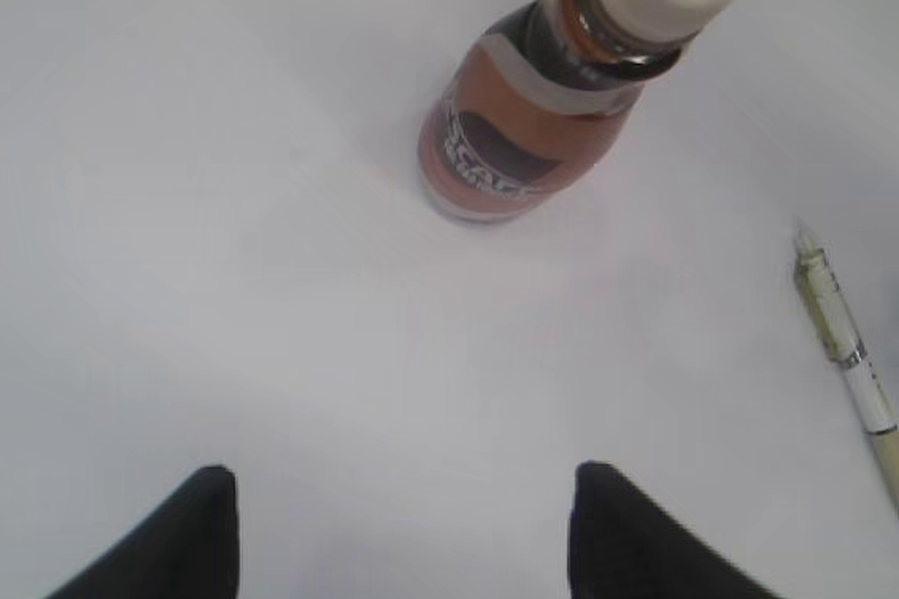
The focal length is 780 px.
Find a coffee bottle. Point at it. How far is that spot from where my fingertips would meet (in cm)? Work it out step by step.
Where the fingertips would meet: pixel (406, 522), depth ≈ 12.0 cm
Coffee bottle: pixel (550, 112), depth ≈ 22.2 cm
Ahead = object depth - fingertip depth = 22.2 - 12.0 = 10.2 cm
Right of the fingertips ≈ 4.3 cm
Down from the fingertips ≈ -9.0 cm
Distance = sqrt(ahead^2 + right^2 + down^2) = sqrt(10.2^2 + 4.3^2 + (-9.0)^2) = 14.3 cm
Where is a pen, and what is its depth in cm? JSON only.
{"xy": [852, 366], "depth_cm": 34.6}
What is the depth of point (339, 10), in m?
0.321
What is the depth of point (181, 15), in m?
0.309
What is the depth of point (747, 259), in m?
0.344
